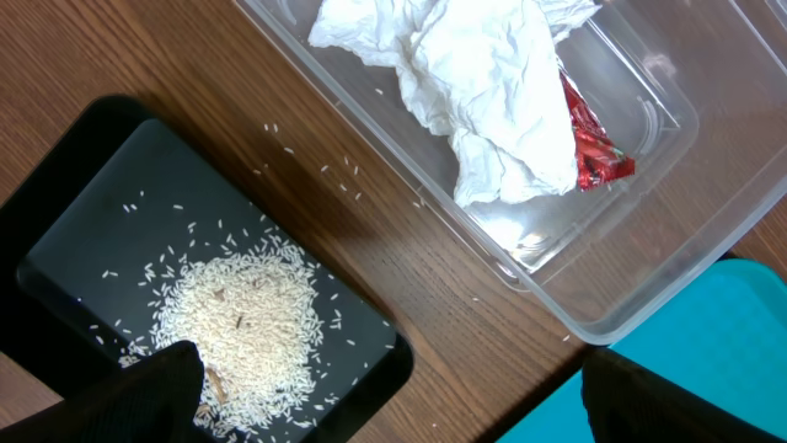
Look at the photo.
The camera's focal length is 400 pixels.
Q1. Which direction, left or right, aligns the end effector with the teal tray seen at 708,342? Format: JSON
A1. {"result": "right"}

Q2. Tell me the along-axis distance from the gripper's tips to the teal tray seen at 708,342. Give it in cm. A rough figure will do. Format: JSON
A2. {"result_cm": 18}

